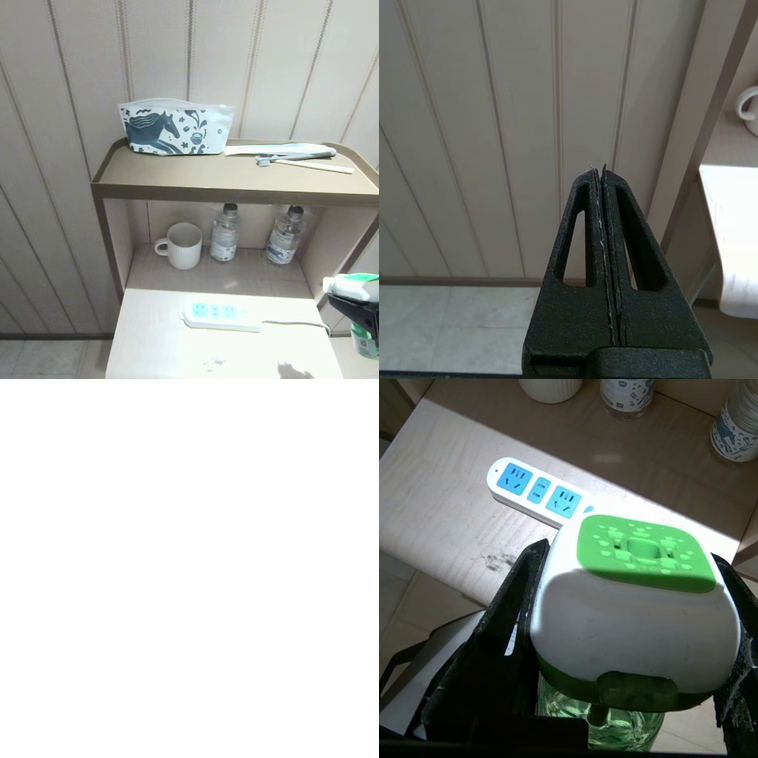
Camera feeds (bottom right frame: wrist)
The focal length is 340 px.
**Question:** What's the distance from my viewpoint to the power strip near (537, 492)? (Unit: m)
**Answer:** It's roughly 0.410 m from the lens.

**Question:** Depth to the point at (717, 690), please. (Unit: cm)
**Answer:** 7.8 cm.

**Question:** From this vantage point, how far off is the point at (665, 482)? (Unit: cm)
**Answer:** The depth is 42.9 cm.

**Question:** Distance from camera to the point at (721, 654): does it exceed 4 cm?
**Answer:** yes

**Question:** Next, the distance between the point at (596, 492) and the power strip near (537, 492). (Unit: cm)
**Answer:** Estimated: 7.5 cm.

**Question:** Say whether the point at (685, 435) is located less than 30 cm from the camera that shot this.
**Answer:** no

